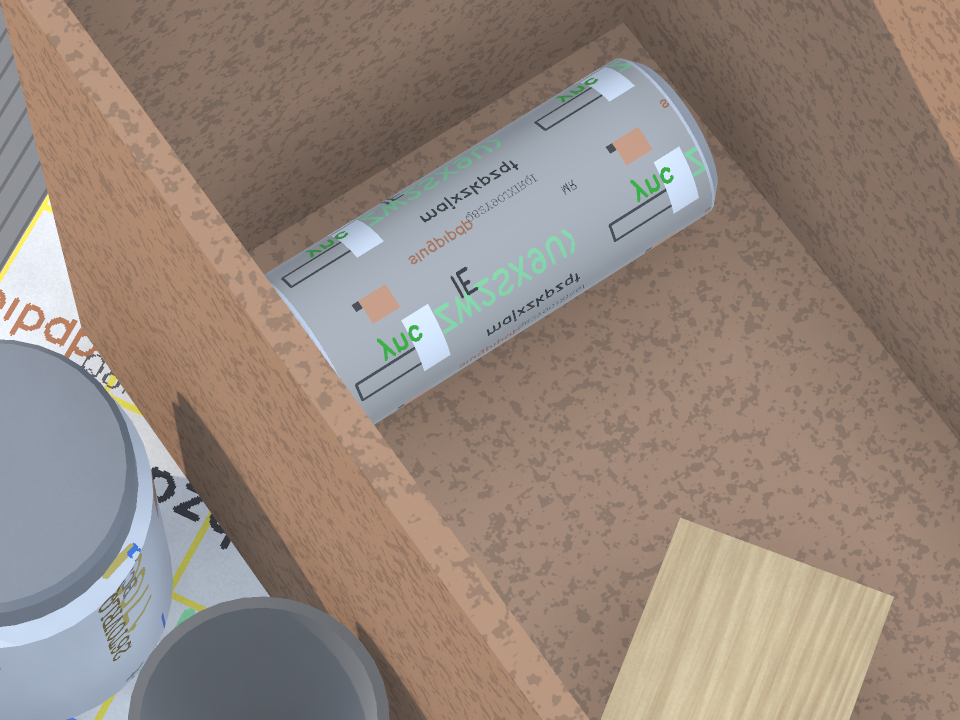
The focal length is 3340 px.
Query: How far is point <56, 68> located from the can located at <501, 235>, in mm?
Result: 189
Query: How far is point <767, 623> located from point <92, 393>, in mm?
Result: 189
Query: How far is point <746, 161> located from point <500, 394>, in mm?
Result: 104
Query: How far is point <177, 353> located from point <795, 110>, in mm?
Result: 197
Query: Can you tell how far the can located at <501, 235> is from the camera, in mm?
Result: 943
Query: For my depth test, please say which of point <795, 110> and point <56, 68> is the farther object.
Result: point <795, 110>
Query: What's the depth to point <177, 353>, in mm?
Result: 865
